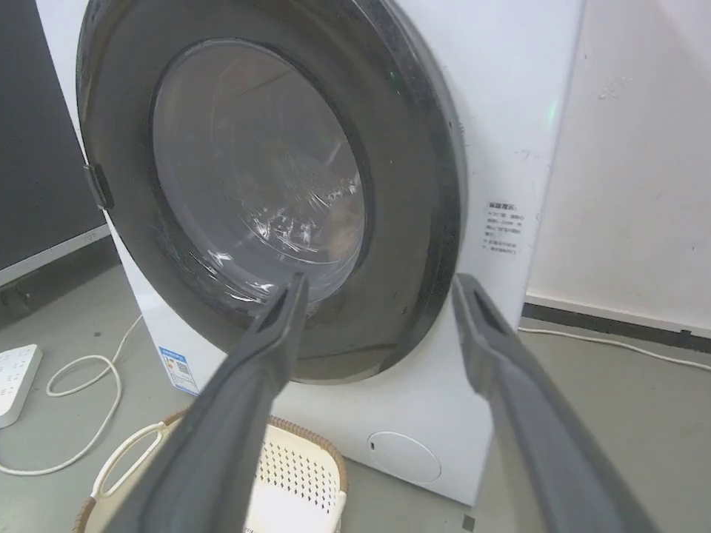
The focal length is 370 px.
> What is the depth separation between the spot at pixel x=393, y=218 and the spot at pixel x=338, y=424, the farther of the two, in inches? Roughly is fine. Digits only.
10
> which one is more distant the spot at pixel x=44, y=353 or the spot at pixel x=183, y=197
spot at pixel x=44, y=353
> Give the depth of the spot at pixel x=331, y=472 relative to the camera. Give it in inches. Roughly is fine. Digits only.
20
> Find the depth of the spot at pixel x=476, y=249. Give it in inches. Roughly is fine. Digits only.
13
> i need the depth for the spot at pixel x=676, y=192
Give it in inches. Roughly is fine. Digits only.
27
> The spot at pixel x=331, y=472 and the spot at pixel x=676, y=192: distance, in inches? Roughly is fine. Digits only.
32
